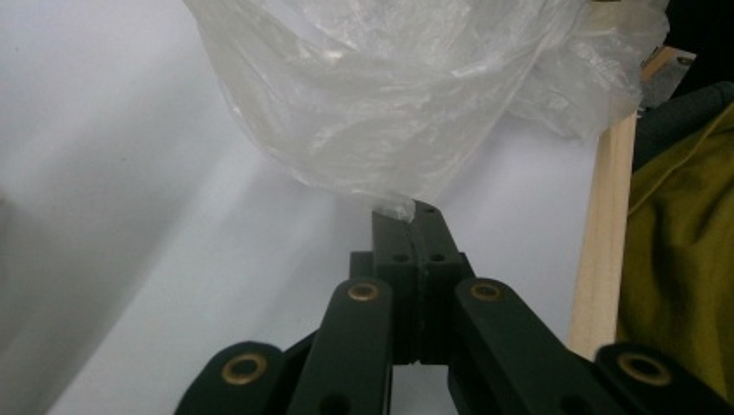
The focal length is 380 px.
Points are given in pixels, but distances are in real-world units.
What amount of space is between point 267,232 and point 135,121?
0.065m

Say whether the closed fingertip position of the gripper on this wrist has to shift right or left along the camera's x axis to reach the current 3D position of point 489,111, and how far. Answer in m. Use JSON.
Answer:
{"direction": "right", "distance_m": 0.032}

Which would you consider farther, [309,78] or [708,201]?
[708,201]

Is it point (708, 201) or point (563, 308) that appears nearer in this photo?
point (563, 308)

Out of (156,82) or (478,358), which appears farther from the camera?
(156,82)

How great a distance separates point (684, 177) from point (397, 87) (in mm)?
202

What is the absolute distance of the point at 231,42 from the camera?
129 mm

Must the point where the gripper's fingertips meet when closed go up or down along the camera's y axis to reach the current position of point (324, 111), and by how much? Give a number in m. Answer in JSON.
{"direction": "up", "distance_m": 0.038}

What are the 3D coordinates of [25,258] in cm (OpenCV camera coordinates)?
(-9.5, 1.4, 10.3)

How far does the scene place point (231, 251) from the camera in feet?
0.362

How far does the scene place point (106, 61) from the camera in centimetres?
14.4

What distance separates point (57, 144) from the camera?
0.403 feet

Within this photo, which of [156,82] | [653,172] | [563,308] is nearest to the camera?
[563,308]

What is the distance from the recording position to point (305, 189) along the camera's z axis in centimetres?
10.3

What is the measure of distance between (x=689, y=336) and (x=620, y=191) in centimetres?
7.5

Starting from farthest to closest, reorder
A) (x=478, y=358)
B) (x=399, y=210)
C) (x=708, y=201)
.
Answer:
(x=708, y=201) > (x=399, y=210) > (x=478, y=358)

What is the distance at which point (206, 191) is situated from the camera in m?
0.119

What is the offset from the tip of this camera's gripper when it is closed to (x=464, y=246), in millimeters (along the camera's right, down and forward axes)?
(21, 5, 5)

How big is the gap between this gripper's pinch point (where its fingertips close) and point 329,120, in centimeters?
4.1

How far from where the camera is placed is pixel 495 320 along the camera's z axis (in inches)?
2.47

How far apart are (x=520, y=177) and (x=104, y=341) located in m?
0.138

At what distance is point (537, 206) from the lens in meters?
0.134

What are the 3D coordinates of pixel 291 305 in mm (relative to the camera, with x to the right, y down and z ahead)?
(-21, 27, 105)

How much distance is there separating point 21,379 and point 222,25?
0.117 meters

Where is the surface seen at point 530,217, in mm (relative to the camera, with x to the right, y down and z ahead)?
(57, 3, 131)

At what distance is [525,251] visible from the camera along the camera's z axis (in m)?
0.126

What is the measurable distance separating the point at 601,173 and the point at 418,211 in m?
0.089
